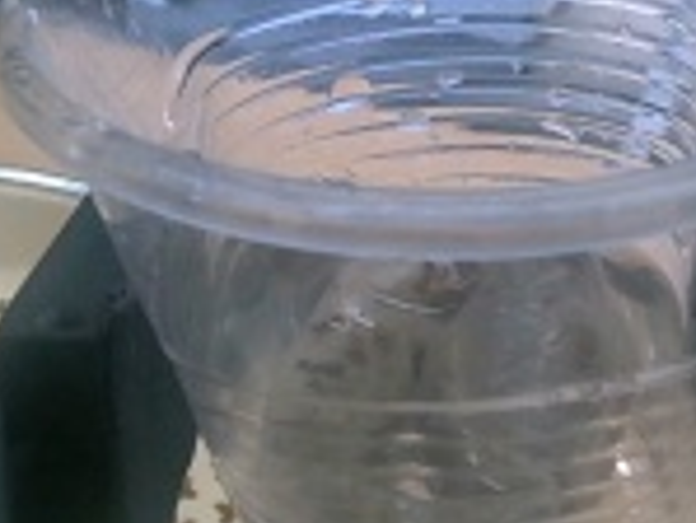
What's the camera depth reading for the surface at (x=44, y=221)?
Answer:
258 mm
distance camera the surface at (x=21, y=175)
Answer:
259 mm
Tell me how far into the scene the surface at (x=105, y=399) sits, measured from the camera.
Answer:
74 mm
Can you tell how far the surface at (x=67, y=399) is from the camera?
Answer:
74 mm
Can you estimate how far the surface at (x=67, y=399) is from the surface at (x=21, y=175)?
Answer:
198 mm
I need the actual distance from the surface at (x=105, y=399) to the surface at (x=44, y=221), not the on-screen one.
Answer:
194 mm
